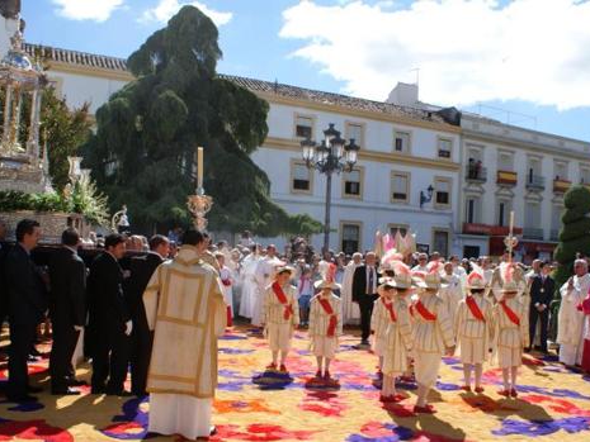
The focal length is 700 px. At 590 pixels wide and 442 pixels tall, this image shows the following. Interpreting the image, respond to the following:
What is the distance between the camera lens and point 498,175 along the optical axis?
40.9 m

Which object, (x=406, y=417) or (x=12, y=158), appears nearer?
(x=406, y=417)

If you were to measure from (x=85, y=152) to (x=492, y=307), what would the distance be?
60.5 feet

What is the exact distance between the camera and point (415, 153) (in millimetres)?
38639

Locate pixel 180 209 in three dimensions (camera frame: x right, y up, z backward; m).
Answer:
(-3.91, 0.39, -23.93)

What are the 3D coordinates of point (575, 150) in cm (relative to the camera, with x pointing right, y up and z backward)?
(1798, 456, -4429)

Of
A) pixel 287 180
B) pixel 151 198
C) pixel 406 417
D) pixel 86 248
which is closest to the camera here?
pixel 406 417

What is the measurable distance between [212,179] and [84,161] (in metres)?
4.49

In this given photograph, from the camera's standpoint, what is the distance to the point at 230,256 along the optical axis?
1684cm

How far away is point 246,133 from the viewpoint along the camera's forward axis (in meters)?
25.9

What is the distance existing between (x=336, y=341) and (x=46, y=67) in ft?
38.4

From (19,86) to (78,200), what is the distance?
2573 mm

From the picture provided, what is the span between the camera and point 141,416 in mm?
6757

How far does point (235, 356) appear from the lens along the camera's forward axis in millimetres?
10869

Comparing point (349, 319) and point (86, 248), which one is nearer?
point (86, 248)

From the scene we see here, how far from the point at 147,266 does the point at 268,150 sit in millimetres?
27157

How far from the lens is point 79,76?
99.7ft

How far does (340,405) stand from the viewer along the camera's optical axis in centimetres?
769

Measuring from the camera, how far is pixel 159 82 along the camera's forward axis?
81.3ft

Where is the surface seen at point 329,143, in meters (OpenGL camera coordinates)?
(0.85, 1.92, -17.24)

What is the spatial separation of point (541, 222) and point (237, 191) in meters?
24.9

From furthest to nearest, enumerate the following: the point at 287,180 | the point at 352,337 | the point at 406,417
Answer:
the point at 287,180
the point at 352,337
the point at 406,417

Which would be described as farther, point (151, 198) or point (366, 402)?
point (151, 198)
